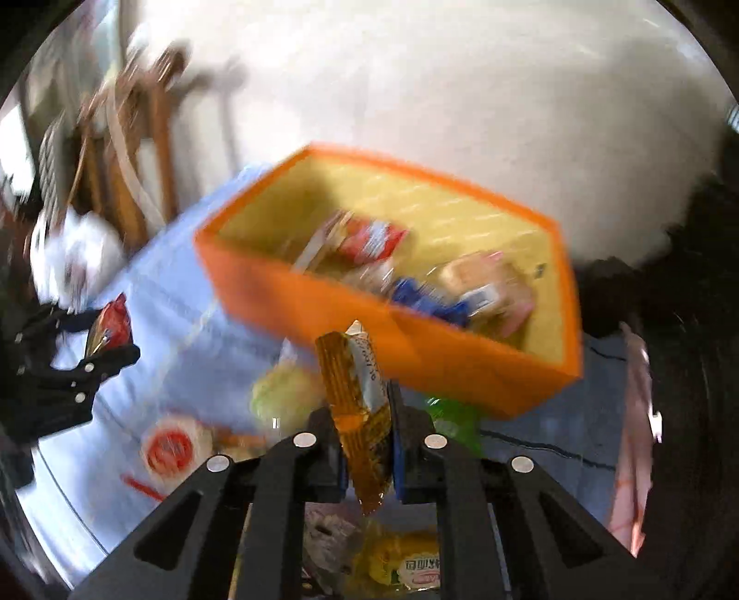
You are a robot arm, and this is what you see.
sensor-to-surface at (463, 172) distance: 0.333 m.
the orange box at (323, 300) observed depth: 0.194 m.
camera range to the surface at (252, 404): 0.227 m.
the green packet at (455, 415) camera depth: 0.220 m.
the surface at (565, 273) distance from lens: 0.213 m.
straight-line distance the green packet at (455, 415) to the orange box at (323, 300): 0.142 m.
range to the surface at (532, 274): 0.284 m.
